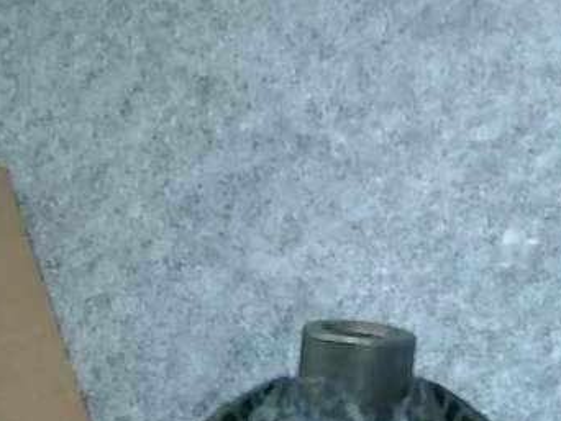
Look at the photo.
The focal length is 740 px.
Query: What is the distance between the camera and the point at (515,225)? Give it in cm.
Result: I'd say 17.6 centimetres.
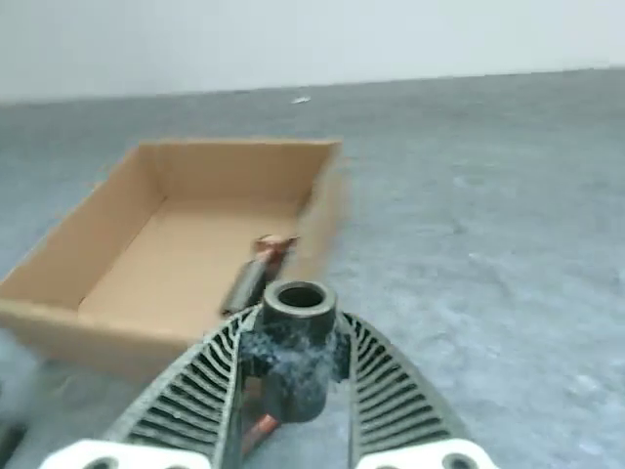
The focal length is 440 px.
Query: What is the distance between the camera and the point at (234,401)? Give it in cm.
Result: I'd say 9.2 centimetres.
